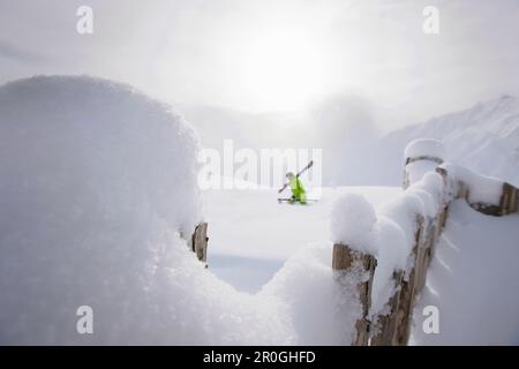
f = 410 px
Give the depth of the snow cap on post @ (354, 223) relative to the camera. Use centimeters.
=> 103 centimeters.
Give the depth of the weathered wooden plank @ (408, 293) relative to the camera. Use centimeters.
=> 174 centimeters.
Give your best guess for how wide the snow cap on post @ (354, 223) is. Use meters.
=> 0.15 meters.
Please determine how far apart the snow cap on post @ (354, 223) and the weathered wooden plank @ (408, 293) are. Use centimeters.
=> 89 centimeters.
